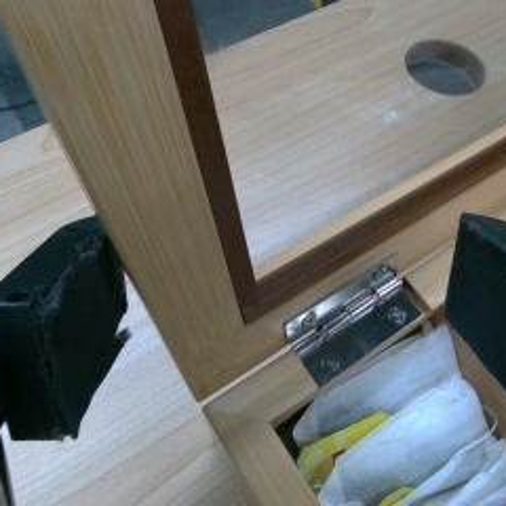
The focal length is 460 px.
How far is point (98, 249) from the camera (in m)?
0.086
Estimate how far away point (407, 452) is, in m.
0.135
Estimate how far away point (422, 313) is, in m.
0.129
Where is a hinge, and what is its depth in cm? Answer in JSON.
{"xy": [334, 334], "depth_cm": 12.4}
